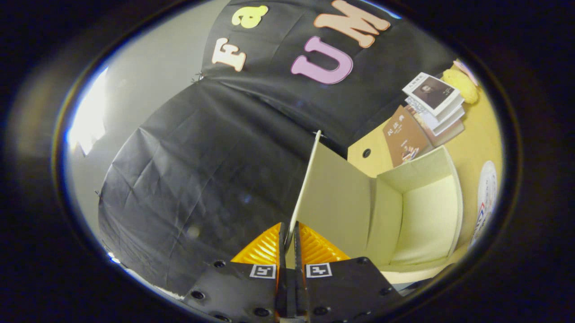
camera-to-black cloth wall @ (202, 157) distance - 650 mm
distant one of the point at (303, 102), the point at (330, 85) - the point at (303, 102)
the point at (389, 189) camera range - 328 mm
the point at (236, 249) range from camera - 557 mm
